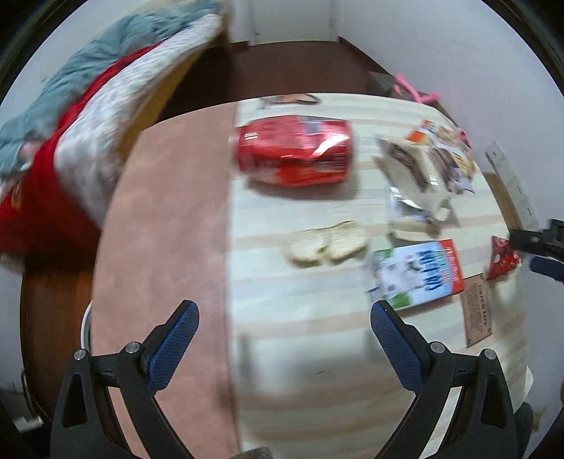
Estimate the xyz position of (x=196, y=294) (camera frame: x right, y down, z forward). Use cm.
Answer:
(-8.4, 5.3, 19.2)

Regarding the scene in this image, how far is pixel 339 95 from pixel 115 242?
41.8cm

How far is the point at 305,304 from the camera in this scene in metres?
0.186

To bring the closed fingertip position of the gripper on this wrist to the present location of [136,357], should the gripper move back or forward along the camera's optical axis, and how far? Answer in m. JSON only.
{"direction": "back", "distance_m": 0.072}

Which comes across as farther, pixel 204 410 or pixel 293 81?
pixel 293 81

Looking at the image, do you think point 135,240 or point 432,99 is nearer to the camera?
point 135,240

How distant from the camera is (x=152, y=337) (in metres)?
0.072

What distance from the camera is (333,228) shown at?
209 mm

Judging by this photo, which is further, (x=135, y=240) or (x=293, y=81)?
(x=293, y=81)

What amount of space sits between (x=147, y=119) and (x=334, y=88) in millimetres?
1105

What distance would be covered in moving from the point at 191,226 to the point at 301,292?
5.37 inches

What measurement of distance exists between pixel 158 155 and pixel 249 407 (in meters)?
0.345

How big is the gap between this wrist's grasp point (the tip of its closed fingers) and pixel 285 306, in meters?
0.060

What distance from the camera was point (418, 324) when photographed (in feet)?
0.558

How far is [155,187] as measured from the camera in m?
0.248

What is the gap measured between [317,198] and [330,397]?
7.82 inches

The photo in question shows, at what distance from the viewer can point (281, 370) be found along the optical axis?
0.536 feet

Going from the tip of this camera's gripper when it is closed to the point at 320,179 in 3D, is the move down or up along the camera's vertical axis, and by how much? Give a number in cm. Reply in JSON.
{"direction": "up", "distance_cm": 9.2}

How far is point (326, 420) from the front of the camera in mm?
141

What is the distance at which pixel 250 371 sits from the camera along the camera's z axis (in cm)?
16.4

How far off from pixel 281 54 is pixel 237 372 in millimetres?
2096

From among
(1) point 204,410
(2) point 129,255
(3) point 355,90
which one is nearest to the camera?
(1) point 204,410

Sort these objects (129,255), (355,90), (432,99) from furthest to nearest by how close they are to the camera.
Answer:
(355,90), (432,99), (129,255)

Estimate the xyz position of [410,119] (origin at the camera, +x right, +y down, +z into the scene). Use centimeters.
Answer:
(22.2, -20.9, 28.8)

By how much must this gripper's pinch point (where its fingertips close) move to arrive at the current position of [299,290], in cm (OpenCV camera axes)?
(1.4, 1.1, 6.1)

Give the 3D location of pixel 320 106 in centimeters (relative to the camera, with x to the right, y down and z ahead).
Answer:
(5.9, -21.4, 29.7)

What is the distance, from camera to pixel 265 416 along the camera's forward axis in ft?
0.479
